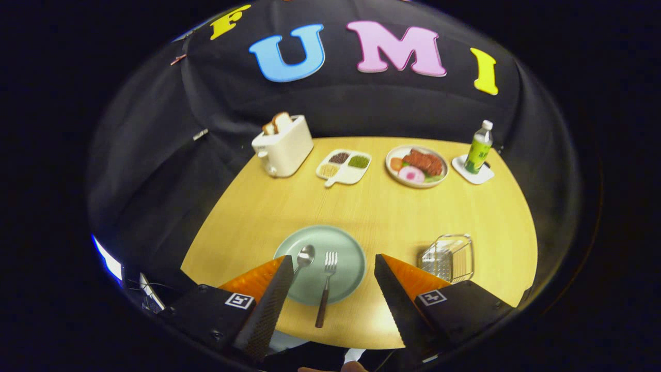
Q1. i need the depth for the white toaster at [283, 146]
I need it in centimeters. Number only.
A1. 51.3

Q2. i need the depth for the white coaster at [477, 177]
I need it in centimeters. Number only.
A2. 40.2

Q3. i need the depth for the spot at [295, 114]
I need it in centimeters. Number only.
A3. 67.1

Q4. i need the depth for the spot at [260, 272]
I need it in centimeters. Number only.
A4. 10.7

